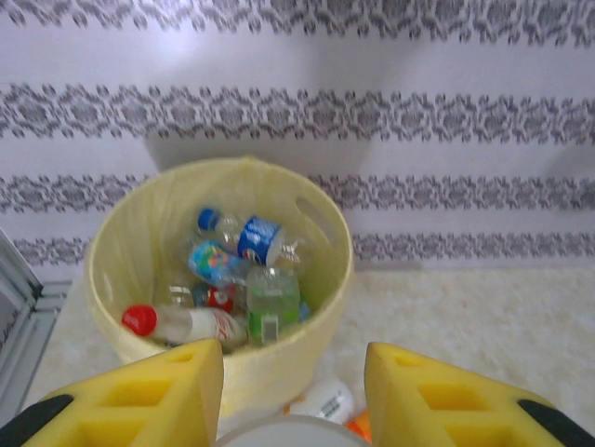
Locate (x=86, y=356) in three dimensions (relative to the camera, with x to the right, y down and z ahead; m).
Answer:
(-0.328, 0.207, 0.580)

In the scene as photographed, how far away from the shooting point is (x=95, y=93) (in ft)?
1.415

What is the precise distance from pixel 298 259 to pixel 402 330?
0.300m

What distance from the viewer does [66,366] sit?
568mm

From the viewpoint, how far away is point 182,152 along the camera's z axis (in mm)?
502

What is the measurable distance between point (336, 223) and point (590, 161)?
1.493 feet

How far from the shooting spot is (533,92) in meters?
0.472

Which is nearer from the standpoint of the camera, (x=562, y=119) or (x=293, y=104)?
(x=293, y=104)

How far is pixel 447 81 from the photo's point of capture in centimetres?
45.4

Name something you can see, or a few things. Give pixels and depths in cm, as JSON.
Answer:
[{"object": "bin", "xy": [130, 233], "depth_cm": 42.3}]

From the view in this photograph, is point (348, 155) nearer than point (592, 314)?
Yes

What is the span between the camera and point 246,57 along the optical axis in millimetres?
416

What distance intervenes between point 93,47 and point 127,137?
114mm

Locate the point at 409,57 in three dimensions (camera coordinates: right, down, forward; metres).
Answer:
(0.140, -0.199, 0.429)

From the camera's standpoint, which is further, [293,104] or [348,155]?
[348,155]

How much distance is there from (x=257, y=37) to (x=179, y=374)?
15.95 inches

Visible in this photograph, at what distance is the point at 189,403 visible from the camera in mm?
65

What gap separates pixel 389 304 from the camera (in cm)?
68.3
